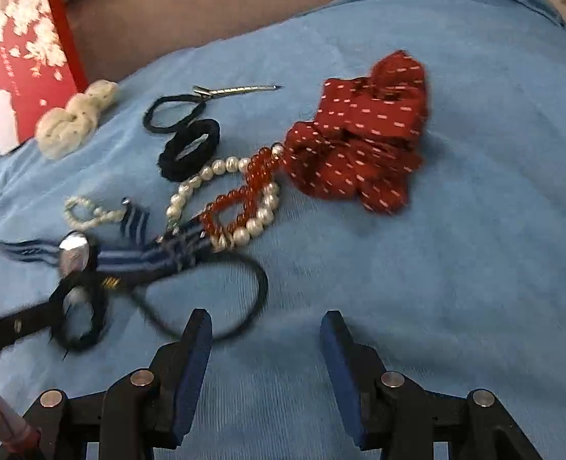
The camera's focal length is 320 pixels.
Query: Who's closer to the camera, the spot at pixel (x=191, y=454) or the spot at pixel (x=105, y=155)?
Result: The spot at pixel (x=191, y=454).
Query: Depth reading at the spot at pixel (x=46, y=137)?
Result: The depth is 0.286 meters.
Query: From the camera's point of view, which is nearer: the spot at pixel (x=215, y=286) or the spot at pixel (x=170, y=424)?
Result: That would be the spot at pixel (x=170, y=424).
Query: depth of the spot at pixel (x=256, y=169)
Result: About 0.182 meters from the camera.
